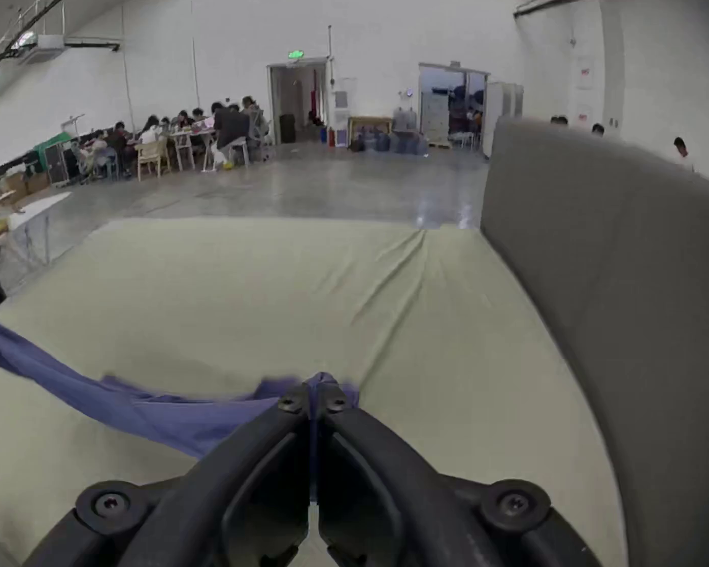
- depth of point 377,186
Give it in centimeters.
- ~370.0 cm
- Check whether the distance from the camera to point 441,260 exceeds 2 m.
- nope
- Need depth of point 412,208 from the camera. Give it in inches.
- ~121.4 in
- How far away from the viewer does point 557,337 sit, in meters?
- ~0.640 m
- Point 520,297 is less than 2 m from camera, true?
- yep
